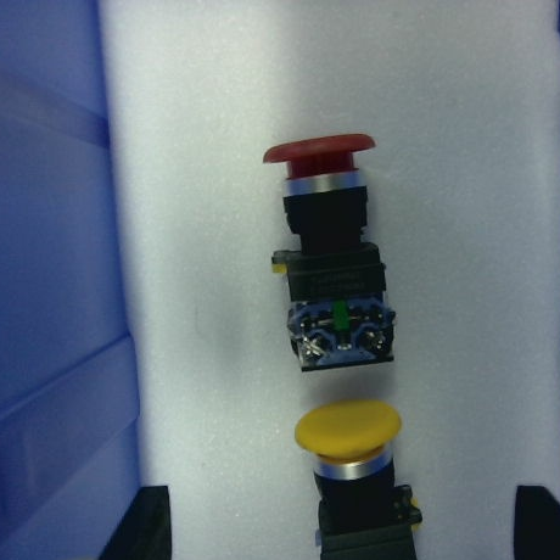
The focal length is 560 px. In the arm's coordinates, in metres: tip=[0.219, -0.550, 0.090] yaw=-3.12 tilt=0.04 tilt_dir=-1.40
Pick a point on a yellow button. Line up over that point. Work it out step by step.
Yellow button: pixel (342, 431)
Where the gripper would land: (341, 453)
Gap right in the picture ≈ 0.000 m
Gap up in the picture ≈ 0.007 m
Picture right, in the arm's axes = (cos(yaw), sin(yaw)) = (cos(-3.12), sin(-3.12)) = (-1.000, -0.022)
Picture up, in the arm's axes = (-sin(yaw), cos(yaw)) = (0.022, -1.000)
Move = gap right × picture right + gap up × picture up = 0.000 × (-1.000, -0.022) + 0.007 × (0.022, -1.000) = (0.000, -0.007) m
Target = tip + move = (0.219, -0.550) + (0.000, -0.007) = (0.219, -0.557) m
Distance to move = √(0.000² + (-0.007)²) = 0.007 m
Lined up to begin with (within 0.02 m)? 0.007 < 0.02, so yes
